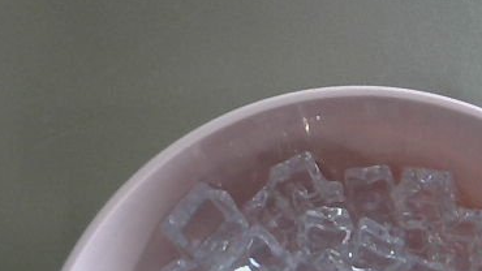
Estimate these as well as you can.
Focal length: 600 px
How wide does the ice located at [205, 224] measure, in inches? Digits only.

1.0

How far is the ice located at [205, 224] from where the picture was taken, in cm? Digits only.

23.8

